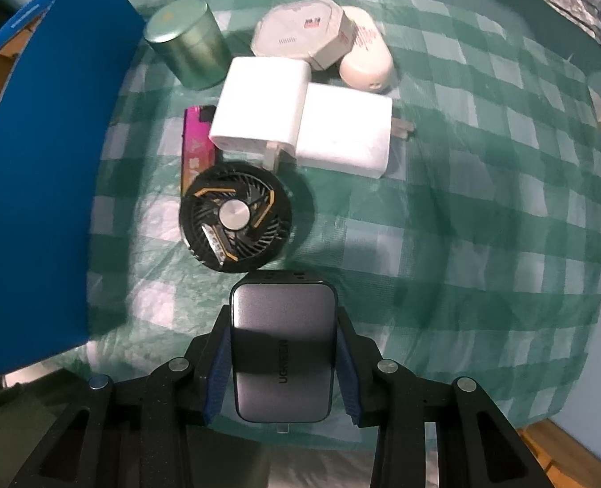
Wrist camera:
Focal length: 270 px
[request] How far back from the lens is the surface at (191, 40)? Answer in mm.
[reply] 109
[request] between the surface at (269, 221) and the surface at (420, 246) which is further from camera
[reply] surface at (420, 246)
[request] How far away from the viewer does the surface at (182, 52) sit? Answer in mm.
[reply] 116
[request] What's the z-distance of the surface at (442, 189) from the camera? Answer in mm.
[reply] 147
